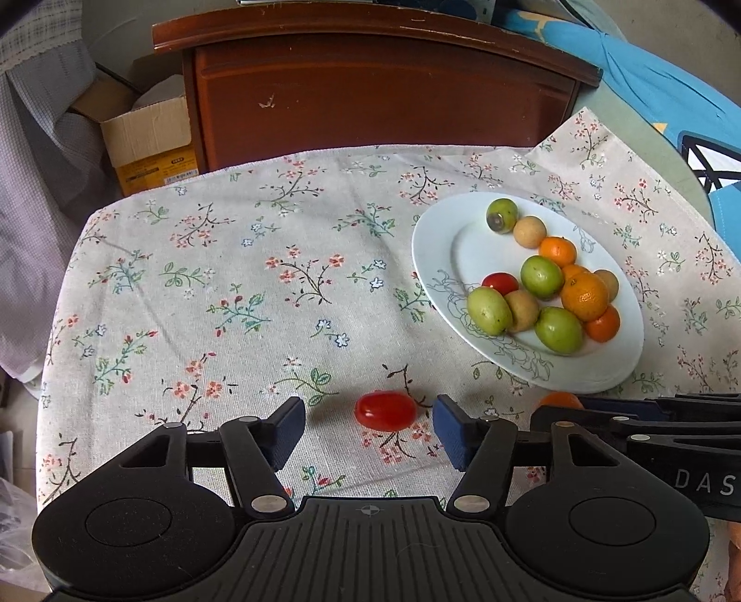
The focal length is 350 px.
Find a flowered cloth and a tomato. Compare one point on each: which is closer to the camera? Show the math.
Flowered cloth: pixel (232, 286), depth ≈ 21.9 cm
Tomato: pixel (386, 410), depth ≈ 16.3 cm
Comparison: 16.3 < 21.9
Answer: tomato
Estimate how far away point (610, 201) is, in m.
0.332
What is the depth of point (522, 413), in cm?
18.3
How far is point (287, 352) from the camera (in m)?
0.195
